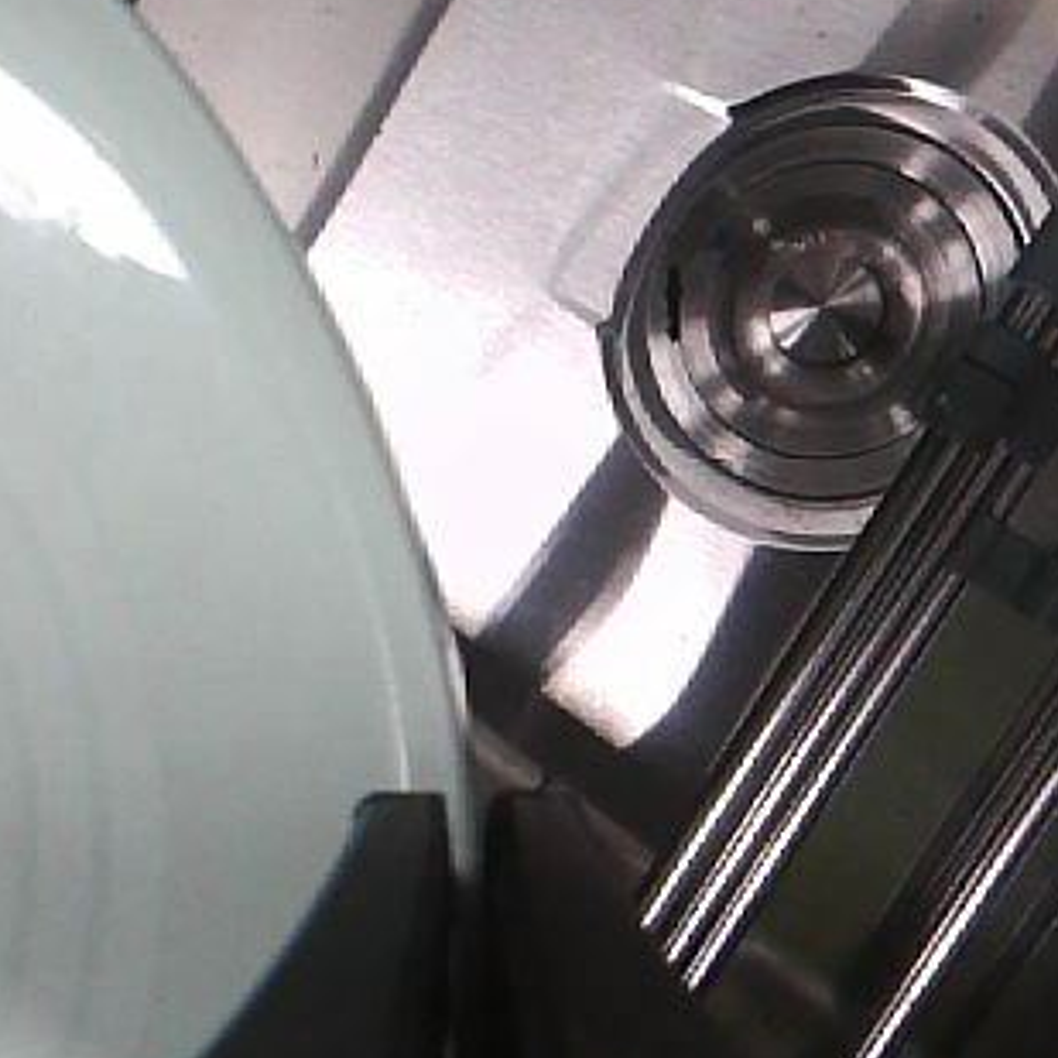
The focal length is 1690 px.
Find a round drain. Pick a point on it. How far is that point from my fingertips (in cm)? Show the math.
Where the fingertips would meet: at (472, 908), depth ≈ 12.0 cm
Round drain: at (837, 241), depth ≈ 49.0 cm
Ahead = object depth − fingertip depth = 49.0 − 12.0 = 37.0 cm
Right of the fingertips ≈ 10.5 cm
Down from the fingertips ≈ -10.0 cm
Total distance = √(ahead² + right² + down²) = √(37.0² + 10.5² + (-10.0)²) = 39.7 cm
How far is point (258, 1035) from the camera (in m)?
0.08
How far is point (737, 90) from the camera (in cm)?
50.6
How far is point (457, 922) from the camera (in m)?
0.10
